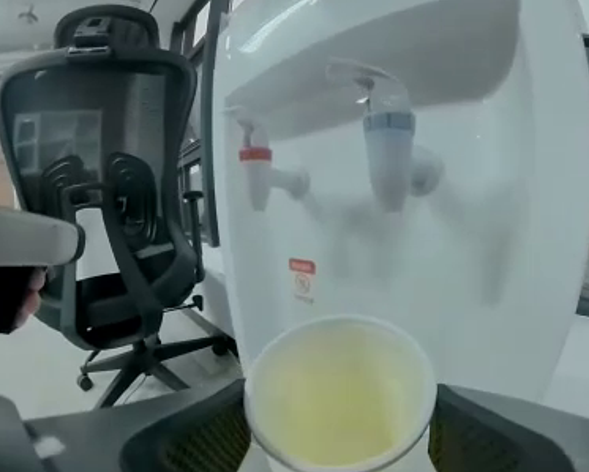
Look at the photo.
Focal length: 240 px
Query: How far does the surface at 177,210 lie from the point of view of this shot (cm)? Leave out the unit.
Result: 64.7
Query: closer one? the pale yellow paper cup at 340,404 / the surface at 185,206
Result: pale yellow paper cup at 340,404
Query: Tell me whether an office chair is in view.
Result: Yes, there is one.
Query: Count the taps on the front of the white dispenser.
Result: There are two taps on the dispenser.
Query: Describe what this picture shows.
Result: A gripper holds a cup of pale yellow liquid in front of a white water dispenser, with a dark mesh office chair to the left.
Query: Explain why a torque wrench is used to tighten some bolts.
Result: It lets you tighten a bolt to a set torque, so it is neither too loose nor overtightened.
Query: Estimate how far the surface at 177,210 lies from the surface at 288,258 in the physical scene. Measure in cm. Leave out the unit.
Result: 53.0
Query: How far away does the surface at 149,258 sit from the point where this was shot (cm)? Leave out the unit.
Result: 57.0
